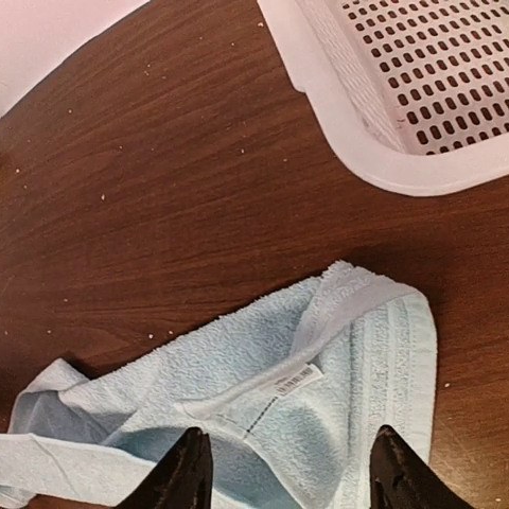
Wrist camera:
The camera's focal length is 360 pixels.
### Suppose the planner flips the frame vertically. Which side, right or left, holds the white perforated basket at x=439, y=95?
right

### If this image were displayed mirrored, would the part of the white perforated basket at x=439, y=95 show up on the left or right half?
left

